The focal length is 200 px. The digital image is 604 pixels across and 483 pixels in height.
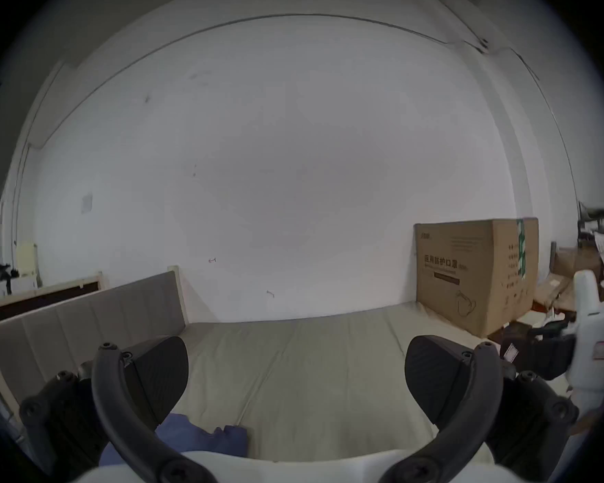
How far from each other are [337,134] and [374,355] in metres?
1.165

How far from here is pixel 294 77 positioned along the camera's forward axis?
1.037 meters

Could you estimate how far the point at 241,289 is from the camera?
1088mm

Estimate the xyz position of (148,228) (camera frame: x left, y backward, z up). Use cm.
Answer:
(104.6, -106.0, 10.0)

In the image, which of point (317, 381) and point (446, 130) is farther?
point (446, 130)

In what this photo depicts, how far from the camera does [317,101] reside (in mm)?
1048

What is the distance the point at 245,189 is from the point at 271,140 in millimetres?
339

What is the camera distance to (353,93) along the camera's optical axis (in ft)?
3.420

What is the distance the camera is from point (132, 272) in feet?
3.474

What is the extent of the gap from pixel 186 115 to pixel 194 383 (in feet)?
5.134

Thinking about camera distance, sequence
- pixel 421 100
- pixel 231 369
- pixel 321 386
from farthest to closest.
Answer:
pixel 421 100, pixel 231 369, pixel 321 386

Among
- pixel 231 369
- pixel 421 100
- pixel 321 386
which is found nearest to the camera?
pixel 321 386

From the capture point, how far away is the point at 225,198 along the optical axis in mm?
1074

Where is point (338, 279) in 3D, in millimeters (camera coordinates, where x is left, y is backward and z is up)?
(-211, -1099, -219)

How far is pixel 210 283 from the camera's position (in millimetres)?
1083

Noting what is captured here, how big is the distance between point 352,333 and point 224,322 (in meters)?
0.766

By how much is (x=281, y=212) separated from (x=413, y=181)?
33.44 inches

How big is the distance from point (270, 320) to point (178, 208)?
0.906m

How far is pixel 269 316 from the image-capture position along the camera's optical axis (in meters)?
1.093

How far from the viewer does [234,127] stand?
105.4 centimetres

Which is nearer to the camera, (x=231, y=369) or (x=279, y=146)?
(x=231, y=369)

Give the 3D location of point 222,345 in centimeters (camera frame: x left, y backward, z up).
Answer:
(37.6, -79.0, -49.3)

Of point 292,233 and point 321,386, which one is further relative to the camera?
point 292,233
